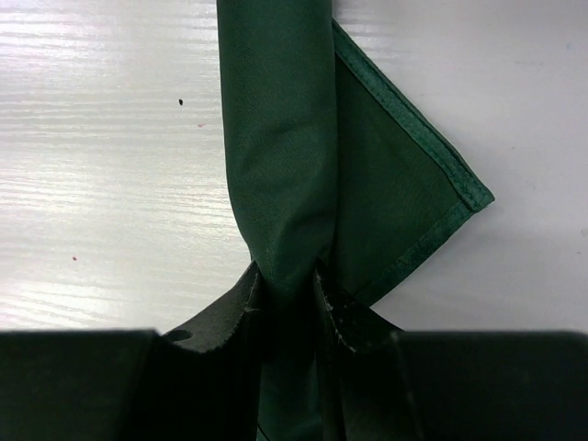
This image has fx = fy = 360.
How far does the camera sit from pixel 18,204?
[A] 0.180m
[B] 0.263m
A
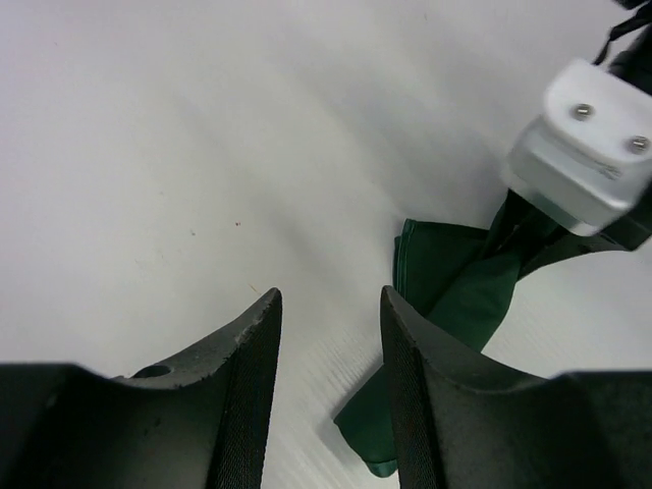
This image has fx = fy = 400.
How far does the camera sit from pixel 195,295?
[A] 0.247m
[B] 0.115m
A
